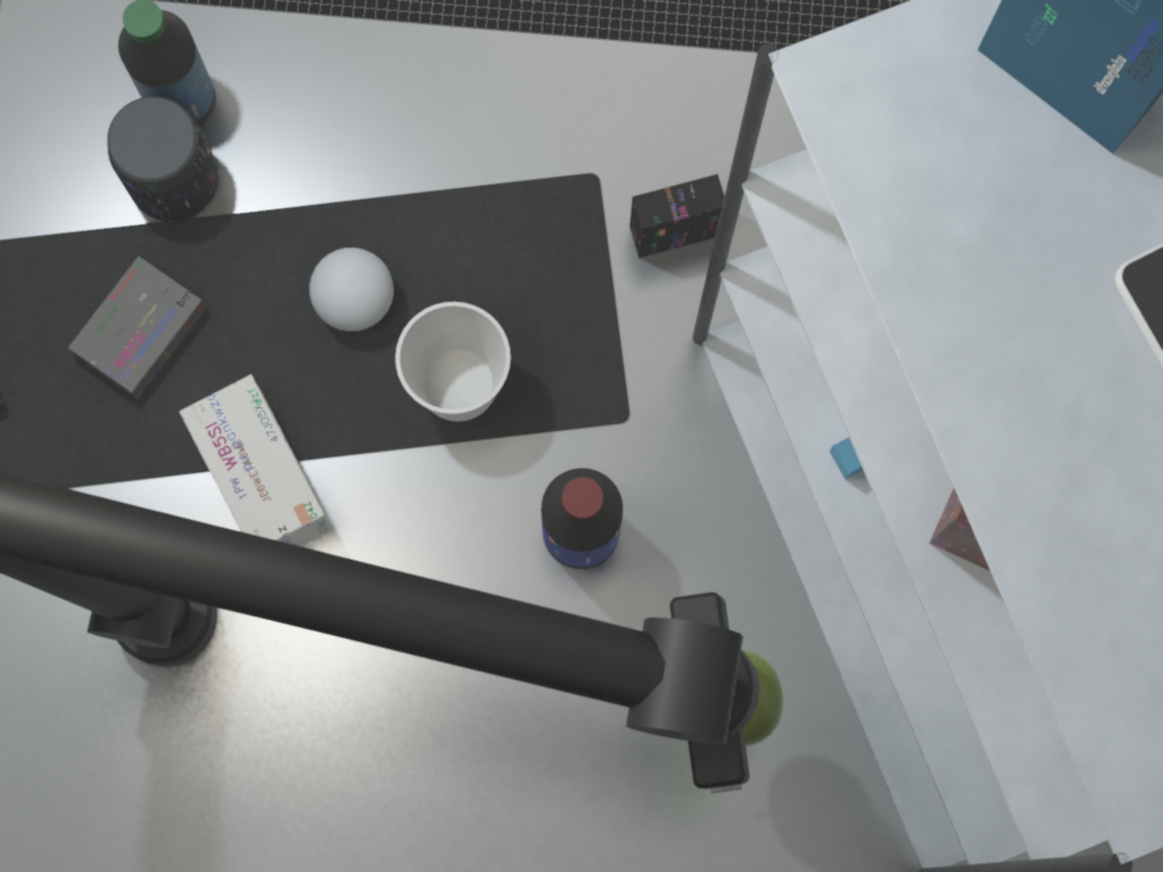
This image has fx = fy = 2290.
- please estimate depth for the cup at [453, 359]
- 1.85 m
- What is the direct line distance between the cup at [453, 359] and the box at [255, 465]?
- 0.19 m
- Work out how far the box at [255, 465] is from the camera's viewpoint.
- 1.77 m
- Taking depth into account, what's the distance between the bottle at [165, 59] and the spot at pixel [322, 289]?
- 0.21 m
